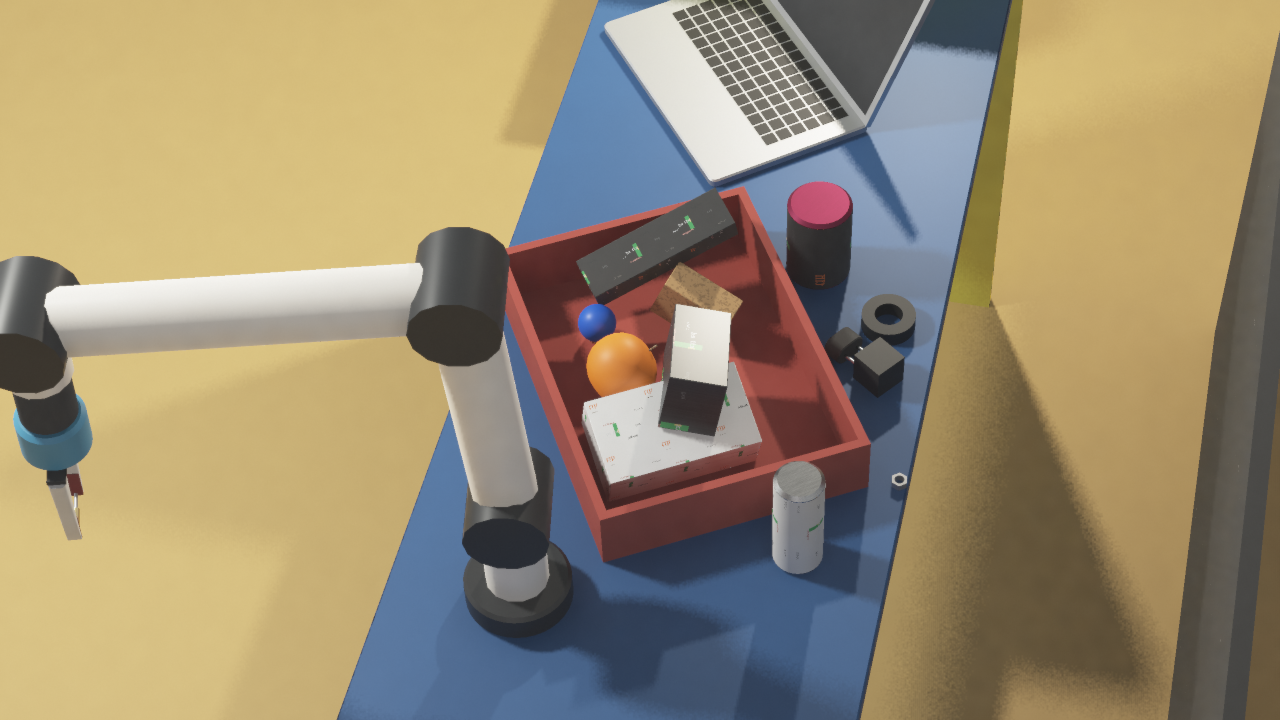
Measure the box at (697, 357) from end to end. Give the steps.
True size: about 13.7 cm
Edges: (685, 431), (705, 309)
Apparent size = sqrt((705 - 685)^2 + (431 - 309)^2) = 124 px
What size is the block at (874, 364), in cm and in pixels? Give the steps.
True size: about 5.6 cm
Edges: (859, 351), (897, 383)
Apparent size = sqrt((897 - 859)^2 + (383 - 351)^2) = 50 px
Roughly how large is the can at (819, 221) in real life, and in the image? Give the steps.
True size: about 12.6 cm
Edges: (818, 289), (820, 181)
Apparent size = sqrt((820 - 818)^2 + (289 - 181)^2) = 108 px
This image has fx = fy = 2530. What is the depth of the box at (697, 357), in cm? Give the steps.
Distance = focal length * true size / apparent size = 2530 * 13.7 / 124 = 279.5 cm
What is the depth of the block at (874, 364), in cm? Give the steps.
Distance = focal length * true size / apparent size = 2530 * 5.6 / 50 = 283.4 cm
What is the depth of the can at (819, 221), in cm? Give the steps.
Distance = focal length * true size / apparent size = 2530 * 12.6 / 108 = 295.2 cm
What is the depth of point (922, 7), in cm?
295.8
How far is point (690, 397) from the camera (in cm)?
265.4
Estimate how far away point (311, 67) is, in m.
4.151
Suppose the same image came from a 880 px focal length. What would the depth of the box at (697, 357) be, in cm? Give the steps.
Distance = focal length * true size / apparent size = 880 * 13.7 / 124 = 97.2 cm
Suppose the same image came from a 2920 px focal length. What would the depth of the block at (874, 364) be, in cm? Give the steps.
Distance = focal length * true size / apparent size = 2920 * 5.6 / 50 = 327.0 cm
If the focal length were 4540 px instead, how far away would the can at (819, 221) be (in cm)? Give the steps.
Distance = focal length * true size / apparent size = 4540 * 12.6 / 108 = 529.7 cm
